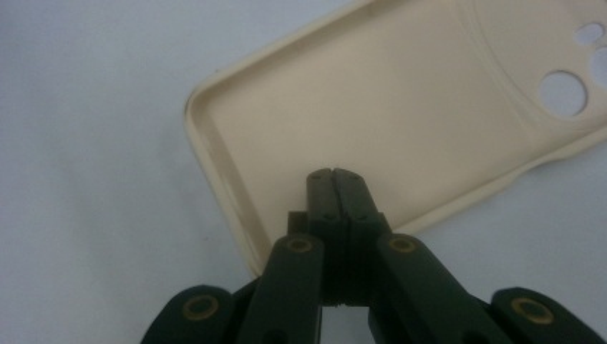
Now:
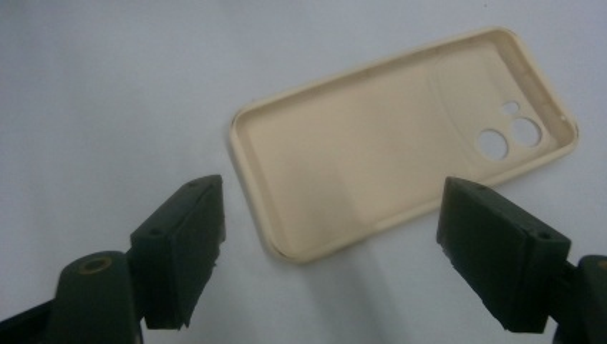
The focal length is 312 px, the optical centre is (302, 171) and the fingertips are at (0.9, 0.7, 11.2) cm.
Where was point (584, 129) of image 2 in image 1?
out of view
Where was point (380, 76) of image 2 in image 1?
[388, 13]
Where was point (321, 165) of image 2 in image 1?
[314, 150]
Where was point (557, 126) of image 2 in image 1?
out of view
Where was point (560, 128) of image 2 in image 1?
out of view
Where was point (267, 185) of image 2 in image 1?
[246, 186]
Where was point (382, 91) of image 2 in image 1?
[394, 33]
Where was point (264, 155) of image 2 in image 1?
[236, 146]
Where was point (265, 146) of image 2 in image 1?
[237, 134]
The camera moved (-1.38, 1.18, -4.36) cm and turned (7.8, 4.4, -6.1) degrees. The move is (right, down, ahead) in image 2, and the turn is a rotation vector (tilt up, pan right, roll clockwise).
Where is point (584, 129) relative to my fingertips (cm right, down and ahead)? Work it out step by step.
In image 1: out of view, so can't triangulate
Depth ≈ 17.2 cm
Right of the camera ≈ 15.7 cm
Down from the camera ≈ -2.3 cm
Offset = (right, down, depth) - fingertips = (15.7, -2.3, 17.2) - (0.9, 0.7, 11.2) = (14.8, -3.0, 6.0) cm
Would the fingertips close on that exact spot? no
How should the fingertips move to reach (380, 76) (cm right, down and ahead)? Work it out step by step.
In image 1: (388, 13)
Lens distortion: small
With the camera's turn undone = (388, 13) rotated by (-7.8, -4.4, 6.1) degrees = (372, 73)
Parallax in x = 372 - 380 = -8 px, too small to triangulate
Depth ≈ 17.5 cm
Right of the camera = (x - centre x) × depth / focal length = (380 - 302) × 17.5 / 312 = 4.4 cm
Down from the camera = (y - centre y) × depth / focal length = (76 - 171) × 17.5 / 312 = -5.3 cm
Offset = (right, down, depth) - fingertips = (4.4, -5.3, 17.5) - (0.9, 0.7, 11.2) = (3.5, -6.0, 6.3) cm
Would the fingertips close on that exact spot? no
